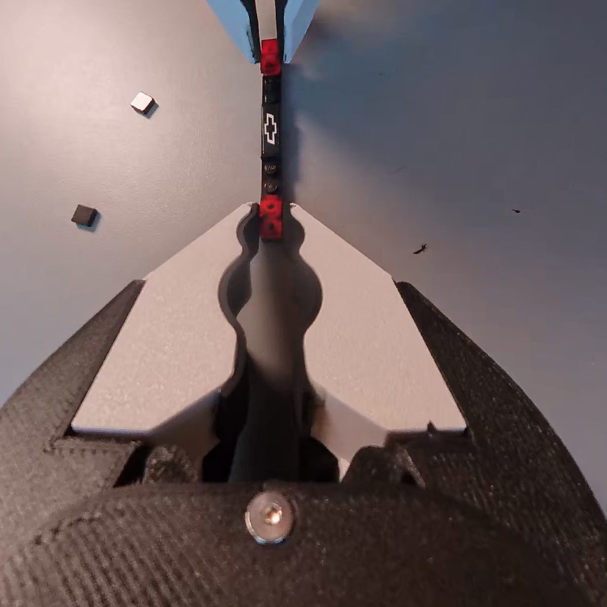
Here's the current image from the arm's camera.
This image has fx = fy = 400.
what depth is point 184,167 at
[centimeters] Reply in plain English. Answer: Looking through the camera, point 184,167 is about 16 cm away.
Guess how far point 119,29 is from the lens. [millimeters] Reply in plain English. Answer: The distance between the lens and point 119,29 is 168 mm.
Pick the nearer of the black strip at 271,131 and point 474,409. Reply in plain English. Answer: Comparing the black strip at 271,131 and point 474,409, the smaller distance from the camera belongs to point 474,409.
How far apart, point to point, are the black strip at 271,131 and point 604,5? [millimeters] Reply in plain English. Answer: The distance separating the black strip at 271,131 and point 604,5 is roughly 150 mm.
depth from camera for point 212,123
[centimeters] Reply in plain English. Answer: The depth of point 212,123 is 16 cm.
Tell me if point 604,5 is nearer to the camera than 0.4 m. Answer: yes
